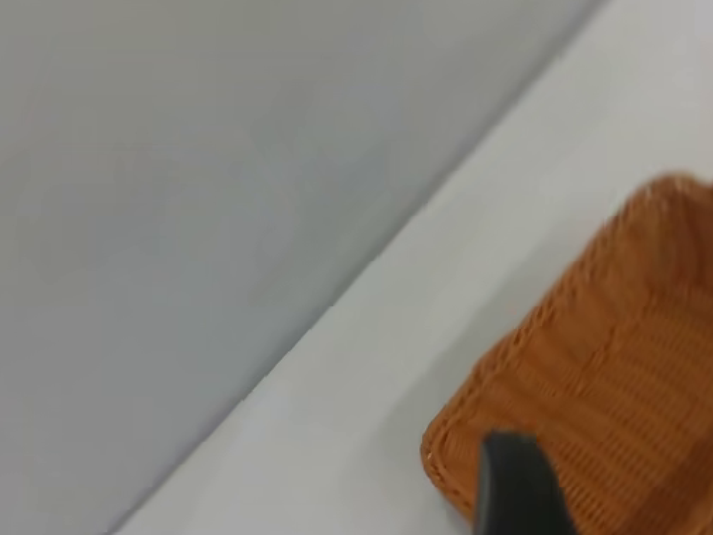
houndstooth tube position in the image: Not in the image
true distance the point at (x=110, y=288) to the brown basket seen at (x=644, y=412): 374 mm
